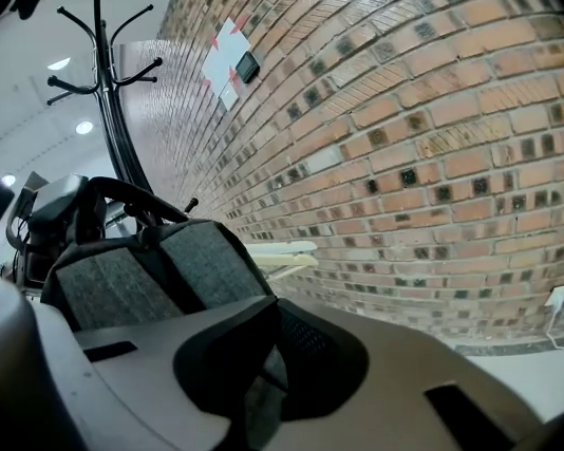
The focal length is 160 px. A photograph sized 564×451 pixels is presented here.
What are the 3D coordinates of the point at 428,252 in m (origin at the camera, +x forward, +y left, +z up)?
(0.359, -0.415, -0.081)

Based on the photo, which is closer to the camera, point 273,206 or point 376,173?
point 376,173

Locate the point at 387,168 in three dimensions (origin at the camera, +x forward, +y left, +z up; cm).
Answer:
(33.9, -25.9, 13.9)

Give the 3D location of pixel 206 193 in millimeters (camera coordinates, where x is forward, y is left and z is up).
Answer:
(1129, 573, 239)

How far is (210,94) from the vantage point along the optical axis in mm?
566

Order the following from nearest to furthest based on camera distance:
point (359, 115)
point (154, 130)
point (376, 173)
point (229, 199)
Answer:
1. point (359, 115)
2. point (376, 173)
3. point (229, 199)
4. point (154, 130)

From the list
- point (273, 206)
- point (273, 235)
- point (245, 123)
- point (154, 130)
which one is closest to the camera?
point (245, 123)

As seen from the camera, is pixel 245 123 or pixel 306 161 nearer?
pixel 306 161

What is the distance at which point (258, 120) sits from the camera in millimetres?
501

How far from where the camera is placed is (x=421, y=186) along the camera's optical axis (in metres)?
0.303

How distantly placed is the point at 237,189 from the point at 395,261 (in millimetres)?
771

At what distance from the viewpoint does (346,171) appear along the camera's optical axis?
0.412m

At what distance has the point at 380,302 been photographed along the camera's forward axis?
564mm

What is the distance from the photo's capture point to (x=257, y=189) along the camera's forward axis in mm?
706

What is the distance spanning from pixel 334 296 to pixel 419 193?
61.4cm

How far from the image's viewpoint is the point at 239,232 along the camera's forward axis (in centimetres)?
106.9

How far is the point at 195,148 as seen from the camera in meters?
0.896

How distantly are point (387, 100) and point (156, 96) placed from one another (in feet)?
5.699

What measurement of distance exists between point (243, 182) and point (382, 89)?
2.128 ft

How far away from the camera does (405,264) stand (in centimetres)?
42.5

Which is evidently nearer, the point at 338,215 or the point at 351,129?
the point at 351,129

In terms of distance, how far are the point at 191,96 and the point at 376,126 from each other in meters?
0.933

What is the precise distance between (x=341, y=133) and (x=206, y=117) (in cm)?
69.7
